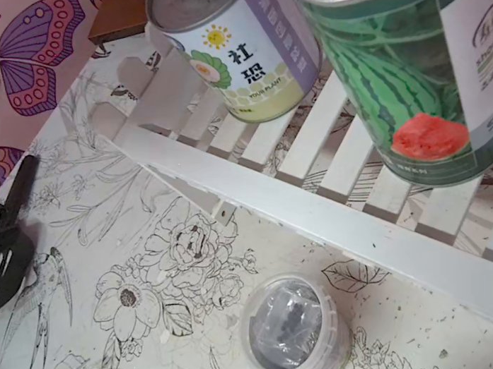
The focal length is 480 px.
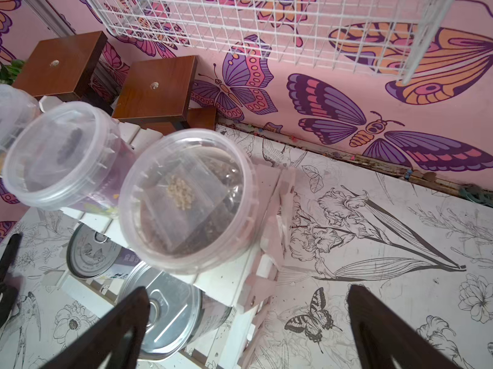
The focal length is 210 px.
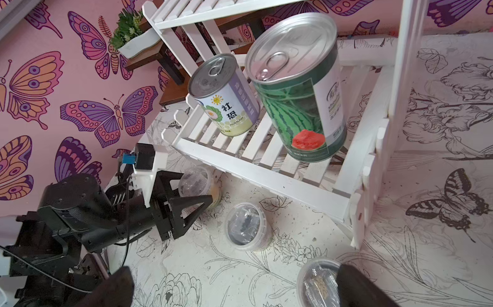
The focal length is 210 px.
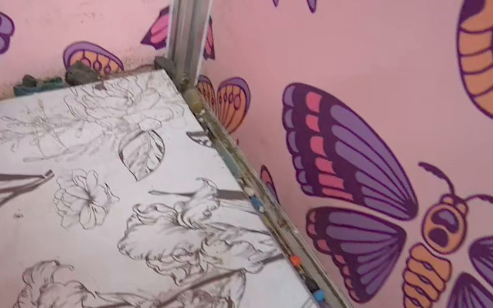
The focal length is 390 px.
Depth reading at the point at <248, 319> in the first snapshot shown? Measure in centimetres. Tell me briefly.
Depth: 33.6 centimeters.
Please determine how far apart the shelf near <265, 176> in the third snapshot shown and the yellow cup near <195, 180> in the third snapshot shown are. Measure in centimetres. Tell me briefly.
Best guess: 19.2 centimeters.
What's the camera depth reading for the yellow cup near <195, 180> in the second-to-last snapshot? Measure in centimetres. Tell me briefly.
Looks like 40.2 centimeters.
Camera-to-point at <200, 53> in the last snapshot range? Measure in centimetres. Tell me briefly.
Approximately 51.3 centimeters.
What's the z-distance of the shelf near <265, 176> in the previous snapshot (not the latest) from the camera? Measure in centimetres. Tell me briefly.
Somewhere near 25.4 centimeters.
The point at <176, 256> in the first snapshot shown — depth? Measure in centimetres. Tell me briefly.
48.5 centimeters, roughly.
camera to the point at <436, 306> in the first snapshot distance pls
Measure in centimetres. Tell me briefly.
Somewhere near 33.1 centimeters.
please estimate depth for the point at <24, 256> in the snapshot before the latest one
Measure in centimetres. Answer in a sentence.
I'd estimate 25.5 centimeters.
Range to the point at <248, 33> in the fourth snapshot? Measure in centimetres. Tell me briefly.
Close to 43.3 centimeters.
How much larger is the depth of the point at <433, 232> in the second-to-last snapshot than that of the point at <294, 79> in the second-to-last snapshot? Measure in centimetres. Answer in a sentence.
Depth difference is 12.2 centimeters.
